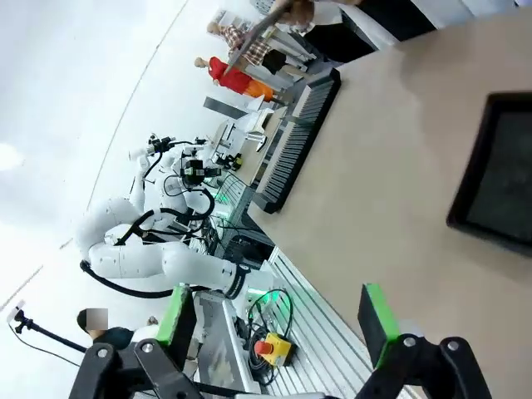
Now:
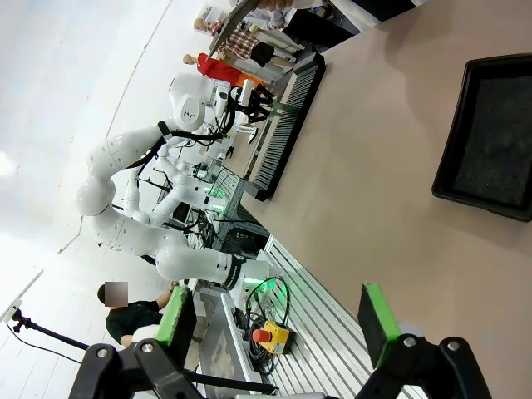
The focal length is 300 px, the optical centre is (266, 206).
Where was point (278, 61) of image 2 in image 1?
[289, 70]
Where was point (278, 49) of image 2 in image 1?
[290, 57]
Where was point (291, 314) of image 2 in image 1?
[293, 327]
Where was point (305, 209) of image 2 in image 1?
[315, 226]
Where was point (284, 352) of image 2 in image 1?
[285, 364]
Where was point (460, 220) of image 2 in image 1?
[472, 251]
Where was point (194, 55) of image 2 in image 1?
[206, 58]
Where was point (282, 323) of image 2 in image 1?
[284, 336]
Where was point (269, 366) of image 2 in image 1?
[269, 377]
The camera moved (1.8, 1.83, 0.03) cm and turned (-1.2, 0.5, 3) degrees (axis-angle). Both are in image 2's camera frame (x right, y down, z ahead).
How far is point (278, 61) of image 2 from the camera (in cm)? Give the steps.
Same point in image 1: (289, 70)
Lens distortion: too large to triangulate
Estimated depth ≈ 470.6 cm
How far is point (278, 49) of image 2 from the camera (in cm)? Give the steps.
Same point in image 1: (290, 57)
Lens distortion: too large to triangulate
Estimated depth ≈ 455.0 cm
